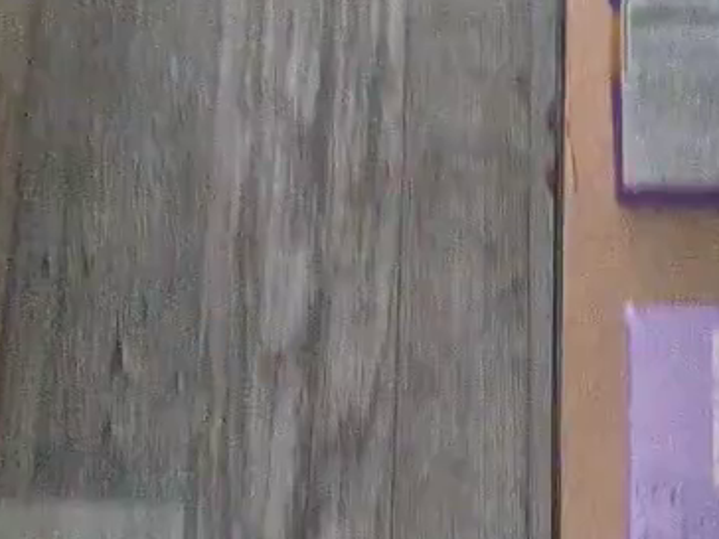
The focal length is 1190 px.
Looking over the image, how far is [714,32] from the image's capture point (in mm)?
232

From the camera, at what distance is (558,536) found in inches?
13.26

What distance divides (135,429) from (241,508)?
0.051m

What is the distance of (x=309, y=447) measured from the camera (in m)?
0.425

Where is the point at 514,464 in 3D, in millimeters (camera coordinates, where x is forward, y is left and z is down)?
(409, -53, 67)

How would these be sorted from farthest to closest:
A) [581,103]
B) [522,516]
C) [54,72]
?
[54,72] > [522,516] > [581,103]

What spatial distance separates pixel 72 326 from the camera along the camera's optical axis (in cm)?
45.6

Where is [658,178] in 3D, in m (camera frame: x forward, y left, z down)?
(0.321, -0.081, -0.025)

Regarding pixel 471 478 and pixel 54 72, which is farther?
pixel 54 72

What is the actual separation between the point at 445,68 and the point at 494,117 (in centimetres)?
2.8

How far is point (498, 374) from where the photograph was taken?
1.370ft

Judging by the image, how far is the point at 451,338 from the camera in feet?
1.391

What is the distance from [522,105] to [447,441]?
0.126m

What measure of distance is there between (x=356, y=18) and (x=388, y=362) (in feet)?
0.442

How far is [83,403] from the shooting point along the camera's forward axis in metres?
0.447

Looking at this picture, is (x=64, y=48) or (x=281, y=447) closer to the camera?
(x=281, y=447)

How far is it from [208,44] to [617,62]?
252mm

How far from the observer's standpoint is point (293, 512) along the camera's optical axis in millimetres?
421

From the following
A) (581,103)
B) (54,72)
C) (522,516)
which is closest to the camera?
(581,103)

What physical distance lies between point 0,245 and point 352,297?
14.4cm

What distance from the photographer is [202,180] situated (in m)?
0.458

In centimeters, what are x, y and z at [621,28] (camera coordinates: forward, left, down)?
(23.3, -5.1, -4.7)

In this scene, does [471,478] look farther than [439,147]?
No
